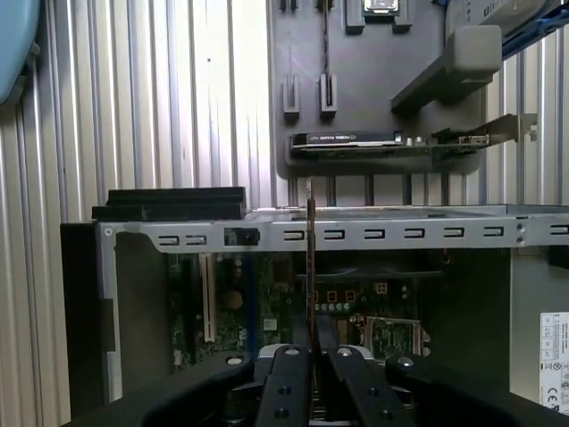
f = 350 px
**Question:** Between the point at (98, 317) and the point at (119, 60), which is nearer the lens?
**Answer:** point at (98, 317)

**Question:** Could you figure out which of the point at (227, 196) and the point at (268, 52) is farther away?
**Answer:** point at (268, 52)

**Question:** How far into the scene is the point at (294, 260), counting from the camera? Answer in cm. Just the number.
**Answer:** 35.3

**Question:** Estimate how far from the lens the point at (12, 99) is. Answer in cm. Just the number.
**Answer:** 33.6

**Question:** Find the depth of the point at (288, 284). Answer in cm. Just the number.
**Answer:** 35.4

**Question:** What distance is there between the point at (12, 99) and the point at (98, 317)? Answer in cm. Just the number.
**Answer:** 26.6

